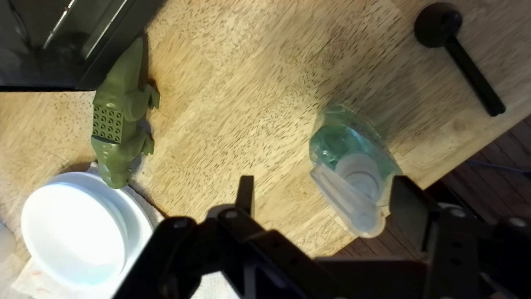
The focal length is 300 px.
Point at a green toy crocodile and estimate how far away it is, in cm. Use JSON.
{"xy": [124, 98], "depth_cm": 28.9}
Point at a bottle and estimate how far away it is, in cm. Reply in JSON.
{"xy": [353, 172], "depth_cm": 17.5}
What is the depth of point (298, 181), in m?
0.328
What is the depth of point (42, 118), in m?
0.368
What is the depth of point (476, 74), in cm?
26.6
